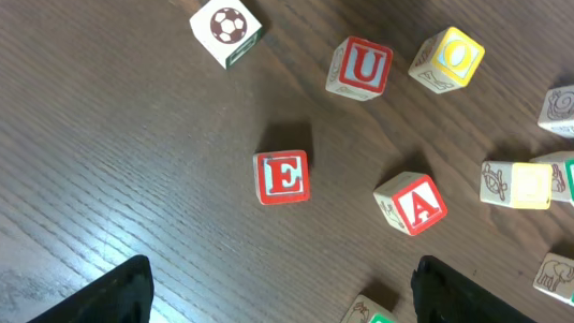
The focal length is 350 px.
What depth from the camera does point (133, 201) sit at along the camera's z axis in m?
0.223

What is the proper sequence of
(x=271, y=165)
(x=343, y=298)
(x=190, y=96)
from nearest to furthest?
(x=271, y=165), (x=190, y=96), (x=343, y=298)

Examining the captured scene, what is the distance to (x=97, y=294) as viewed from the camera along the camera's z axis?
0.245 feet

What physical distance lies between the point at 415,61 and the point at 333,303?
0.180m

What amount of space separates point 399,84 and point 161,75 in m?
0.164

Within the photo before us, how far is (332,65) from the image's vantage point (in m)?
0.235

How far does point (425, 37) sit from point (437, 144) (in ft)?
0.257

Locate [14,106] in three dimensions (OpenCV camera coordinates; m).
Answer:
(-0.169, -0.034, 0.210)

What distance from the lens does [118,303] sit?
0.082 m

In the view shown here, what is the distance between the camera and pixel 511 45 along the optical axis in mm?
263

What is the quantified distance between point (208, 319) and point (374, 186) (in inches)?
5.72

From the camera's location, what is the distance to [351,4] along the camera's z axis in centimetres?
24.2

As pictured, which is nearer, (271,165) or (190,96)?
(271,165)

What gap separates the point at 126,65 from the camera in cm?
22.0

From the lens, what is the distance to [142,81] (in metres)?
0.222

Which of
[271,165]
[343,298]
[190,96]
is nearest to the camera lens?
[271,165]

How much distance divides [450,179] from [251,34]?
0.573 ft

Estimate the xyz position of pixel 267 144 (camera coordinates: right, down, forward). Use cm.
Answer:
(-1.3, -1.2, 23.6)

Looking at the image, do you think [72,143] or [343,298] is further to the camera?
[343,298]

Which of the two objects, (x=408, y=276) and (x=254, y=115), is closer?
(x=254, y=115)

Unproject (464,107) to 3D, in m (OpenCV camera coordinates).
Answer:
(0.131, -0.040, 0.258)

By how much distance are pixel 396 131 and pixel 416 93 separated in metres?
0.031

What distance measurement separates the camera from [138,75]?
0.725 feet
